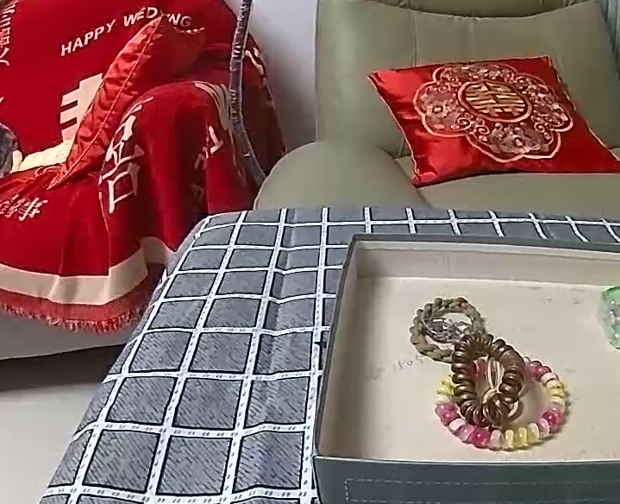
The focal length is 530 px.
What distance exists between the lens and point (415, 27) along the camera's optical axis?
1187 millimetres

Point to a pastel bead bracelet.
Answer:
(504, 439)

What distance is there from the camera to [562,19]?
3.874ft

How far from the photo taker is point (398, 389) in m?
0.273

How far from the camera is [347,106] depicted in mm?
1188

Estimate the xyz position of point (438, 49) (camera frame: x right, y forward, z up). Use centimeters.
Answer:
(28.1, 116.9, 48.8)

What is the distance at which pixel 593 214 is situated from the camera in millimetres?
708

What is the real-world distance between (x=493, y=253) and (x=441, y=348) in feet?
0.356

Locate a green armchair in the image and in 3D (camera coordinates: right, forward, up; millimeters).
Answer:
[458,72], at (293, 1045, 388)

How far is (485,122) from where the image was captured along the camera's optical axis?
3.039ft

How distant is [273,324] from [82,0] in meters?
1.451

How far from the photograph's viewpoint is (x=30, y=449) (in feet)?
3.331

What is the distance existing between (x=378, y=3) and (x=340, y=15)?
0.323 ft

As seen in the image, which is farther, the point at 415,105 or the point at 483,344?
the point at 415,105

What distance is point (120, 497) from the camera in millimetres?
225

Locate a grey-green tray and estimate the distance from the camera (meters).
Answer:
(579,481), 0.181 meters

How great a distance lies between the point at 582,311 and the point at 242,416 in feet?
0.766

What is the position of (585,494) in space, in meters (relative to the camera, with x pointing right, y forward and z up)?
(0.116, 0.184, -0.098)

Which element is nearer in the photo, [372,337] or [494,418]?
[494,418]

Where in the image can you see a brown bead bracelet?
(446, 319)
